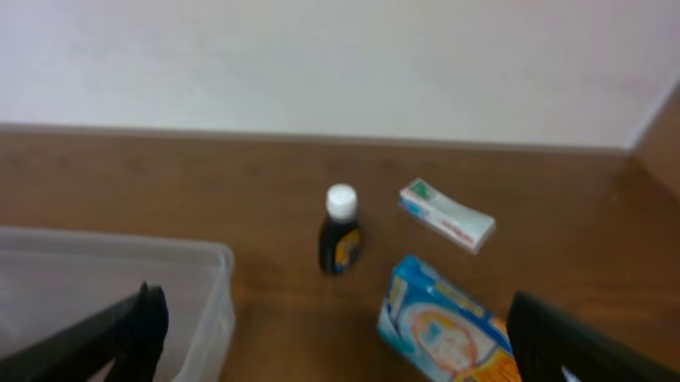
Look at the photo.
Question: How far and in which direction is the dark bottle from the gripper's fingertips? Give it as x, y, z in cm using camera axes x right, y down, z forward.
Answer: [0.5, 1.0, 27.0]

